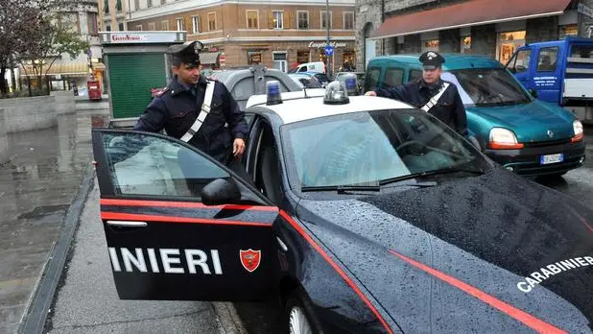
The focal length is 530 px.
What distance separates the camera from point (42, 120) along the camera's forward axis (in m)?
15.2

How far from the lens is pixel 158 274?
10.5 ft

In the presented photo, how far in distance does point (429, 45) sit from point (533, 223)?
87.3 feet

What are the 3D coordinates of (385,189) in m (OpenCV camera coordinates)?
(0.51, 0.13, 3.08)

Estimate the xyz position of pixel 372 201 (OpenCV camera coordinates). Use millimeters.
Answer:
(419, 187, 2936)

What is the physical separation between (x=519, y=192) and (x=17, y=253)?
4.51 m

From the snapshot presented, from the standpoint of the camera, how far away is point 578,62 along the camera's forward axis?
474 inches

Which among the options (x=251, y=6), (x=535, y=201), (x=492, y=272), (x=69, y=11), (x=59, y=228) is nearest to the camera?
(x=492, y=272)

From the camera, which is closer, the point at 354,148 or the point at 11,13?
the point at 354,148

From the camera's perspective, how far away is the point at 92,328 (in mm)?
3715

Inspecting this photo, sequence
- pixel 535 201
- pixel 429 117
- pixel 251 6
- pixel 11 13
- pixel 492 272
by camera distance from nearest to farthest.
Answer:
pixel 492 272, pixel 535 201, pixel 429 117, pixel 11 13, pixel 251 6

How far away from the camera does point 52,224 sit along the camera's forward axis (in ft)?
19.9

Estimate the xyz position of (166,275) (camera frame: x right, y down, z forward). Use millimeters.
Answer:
(-774, 648, 3184)

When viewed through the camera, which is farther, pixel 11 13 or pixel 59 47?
pixel 59 47

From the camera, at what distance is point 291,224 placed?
113 inches

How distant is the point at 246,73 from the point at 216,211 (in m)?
7.34

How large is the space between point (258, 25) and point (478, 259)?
4956 cm

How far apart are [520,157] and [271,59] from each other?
1799 inches

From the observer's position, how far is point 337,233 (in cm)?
263

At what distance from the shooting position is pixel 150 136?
3.39 metres

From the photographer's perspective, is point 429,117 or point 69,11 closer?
point 429,117

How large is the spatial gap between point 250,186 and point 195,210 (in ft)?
1.15

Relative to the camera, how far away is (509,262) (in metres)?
2.32
